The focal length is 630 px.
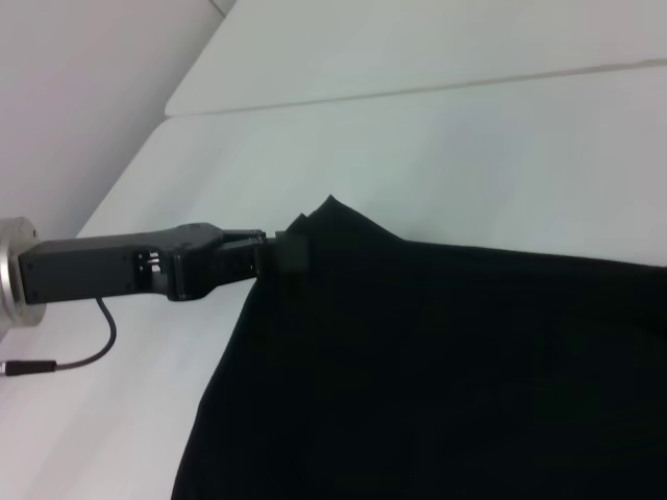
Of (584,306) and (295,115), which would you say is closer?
(584,306)

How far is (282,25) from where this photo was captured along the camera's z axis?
28.35 inches

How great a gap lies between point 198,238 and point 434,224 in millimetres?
143

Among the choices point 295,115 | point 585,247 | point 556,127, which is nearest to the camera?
point 585,247

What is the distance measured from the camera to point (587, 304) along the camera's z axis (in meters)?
0.294

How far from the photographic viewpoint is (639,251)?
297 mm

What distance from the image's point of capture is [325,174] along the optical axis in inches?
19.42

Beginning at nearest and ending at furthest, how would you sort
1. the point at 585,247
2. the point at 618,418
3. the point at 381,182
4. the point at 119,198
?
the point at 618,418 → the point at 585,247 → the point at 381,182 → the point at 119,198

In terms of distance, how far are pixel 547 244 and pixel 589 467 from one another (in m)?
0.118

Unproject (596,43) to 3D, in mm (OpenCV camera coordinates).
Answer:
(158, -129, 393)

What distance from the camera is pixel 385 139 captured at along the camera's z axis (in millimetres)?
472

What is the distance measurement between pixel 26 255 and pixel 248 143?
0.309m

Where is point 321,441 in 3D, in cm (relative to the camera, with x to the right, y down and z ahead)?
(-1.0, 10.1, 33.7)

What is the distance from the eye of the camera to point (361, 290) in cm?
37.9

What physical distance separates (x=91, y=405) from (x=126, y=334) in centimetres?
6.3

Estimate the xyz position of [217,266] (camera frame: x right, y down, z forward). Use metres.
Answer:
(-0.064, 0.007, 0.330)

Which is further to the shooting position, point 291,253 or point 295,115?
point 295,115

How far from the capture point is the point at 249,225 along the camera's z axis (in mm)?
519

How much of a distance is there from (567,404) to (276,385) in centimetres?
16.8

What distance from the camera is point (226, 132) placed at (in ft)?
2.130

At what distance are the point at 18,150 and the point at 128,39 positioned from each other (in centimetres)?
19.5

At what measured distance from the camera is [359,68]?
558mm

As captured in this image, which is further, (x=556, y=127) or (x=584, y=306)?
(x=556, y=127)
